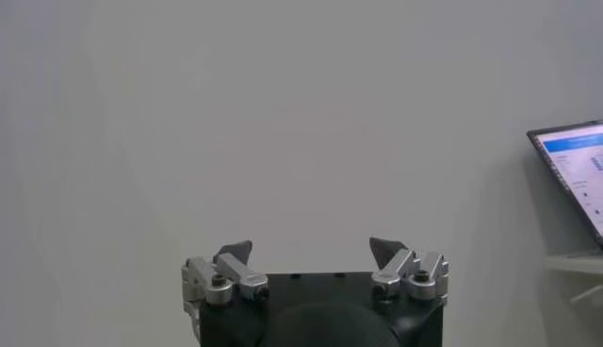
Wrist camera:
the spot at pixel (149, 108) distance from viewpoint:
24.5 inches.
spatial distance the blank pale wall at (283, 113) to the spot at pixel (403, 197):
11.2 inches.
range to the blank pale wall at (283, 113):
24.4 inches.
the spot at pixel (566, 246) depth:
21.9 inches.
